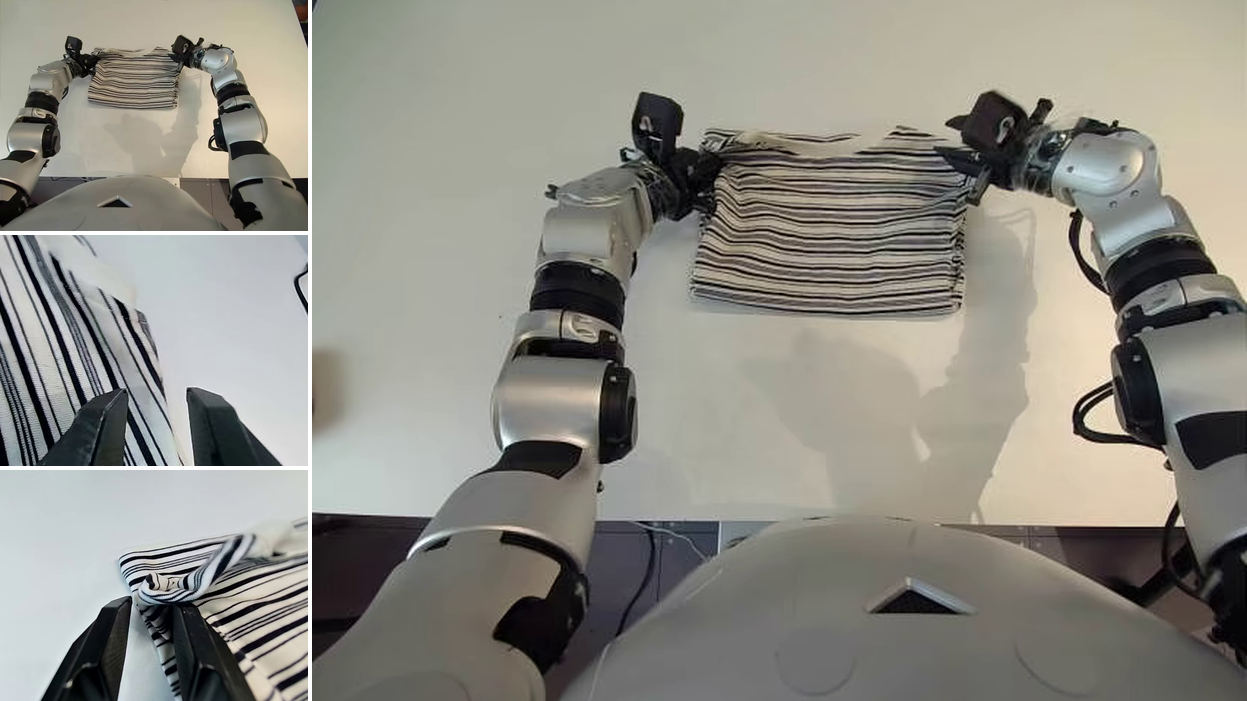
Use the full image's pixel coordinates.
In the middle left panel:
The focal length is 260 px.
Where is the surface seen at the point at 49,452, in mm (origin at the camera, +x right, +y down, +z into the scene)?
(-26, 26, 62)

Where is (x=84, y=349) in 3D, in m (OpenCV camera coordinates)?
(-0.040, 0.000, 0.149)

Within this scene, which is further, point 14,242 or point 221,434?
point 14,242

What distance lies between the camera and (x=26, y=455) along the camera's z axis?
0.106m

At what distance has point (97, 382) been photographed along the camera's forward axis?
14.2 centimetres

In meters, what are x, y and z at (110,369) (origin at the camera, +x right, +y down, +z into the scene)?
(-0.025, 0.011, 0.151)

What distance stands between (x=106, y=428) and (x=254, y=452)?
0.040 metres

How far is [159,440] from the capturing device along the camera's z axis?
0.141 metres

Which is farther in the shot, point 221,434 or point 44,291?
point 44,291

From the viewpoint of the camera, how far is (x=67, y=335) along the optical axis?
0.149 m

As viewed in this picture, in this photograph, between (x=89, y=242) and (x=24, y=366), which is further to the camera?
(x=89, y=242)

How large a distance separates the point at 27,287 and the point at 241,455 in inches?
5.72

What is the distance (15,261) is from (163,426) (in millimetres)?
130

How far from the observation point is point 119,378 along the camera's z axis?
150mm

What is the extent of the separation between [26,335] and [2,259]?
52 millimetres

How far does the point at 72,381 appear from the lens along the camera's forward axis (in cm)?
13.5

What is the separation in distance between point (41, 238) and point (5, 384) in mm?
107

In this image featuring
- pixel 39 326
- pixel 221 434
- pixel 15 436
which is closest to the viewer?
pixel 221 434

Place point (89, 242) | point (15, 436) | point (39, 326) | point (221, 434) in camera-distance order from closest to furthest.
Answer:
point (221, 434) < point (15, 436) < point (39, 326) < point (89, 242)

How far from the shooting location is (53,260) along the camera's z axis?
0.174 meters

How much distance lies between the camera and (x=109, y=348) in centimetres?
15.8

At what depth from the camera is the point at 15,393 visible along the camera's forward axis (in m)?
0.118
